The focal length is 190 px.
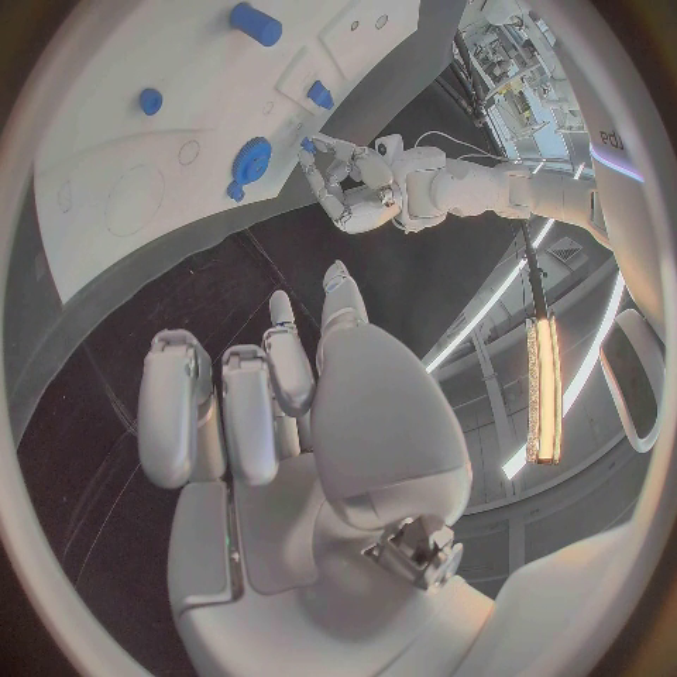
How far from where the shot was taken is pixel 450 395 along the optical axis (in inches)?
101.00

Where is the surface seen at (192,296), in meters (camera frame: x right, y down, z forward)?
(-0.546, -0.128, 0.624)

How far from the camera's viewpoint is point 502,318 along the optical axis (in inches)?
94.07

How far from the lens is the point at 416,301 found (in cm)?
98.7

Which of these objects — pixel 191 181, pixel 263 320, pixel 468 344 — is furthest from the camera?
pixel 468 344

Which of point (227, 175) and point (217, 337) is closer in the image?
point (227, 175)

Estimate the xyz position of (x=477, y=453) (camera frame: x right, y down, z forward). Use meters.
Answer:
(1.740, 1.111, 1.725)

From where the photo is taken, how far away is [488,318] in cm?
268.4

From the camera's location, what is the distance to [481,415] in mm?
1926

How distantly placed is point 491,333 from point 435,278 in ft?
8.75

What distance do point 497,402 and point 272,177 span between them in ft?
7.59

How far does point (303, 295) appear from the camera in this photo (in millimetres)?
999

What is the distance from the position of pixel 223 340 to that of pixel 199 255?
0.31 meters

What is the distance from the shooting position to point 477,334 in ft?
8.00

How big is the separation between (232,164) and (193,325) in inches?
23.79

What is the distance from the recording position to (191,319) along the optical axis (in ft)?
2.01

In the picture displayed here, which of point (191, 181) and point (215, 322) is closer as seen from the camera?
point (191, 181)

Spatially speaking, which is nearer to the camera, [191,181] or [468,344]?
[191,181]

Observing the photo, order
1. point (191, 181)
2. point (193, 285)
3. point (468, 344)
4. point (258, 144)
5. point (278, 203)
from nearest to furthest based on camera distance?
point (191, 181) < point (258, 144) < point (278, 203) < point (193, 285) < point (468, 344)

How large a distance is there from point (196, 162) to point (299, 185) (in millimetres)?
347

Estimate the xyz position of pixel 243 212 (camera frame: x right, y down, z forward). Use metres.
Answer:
(-0.170, -0.193, 0.314)

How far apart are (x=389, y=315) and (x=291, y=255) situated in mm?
586

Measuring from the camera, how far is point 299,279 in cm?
96.3
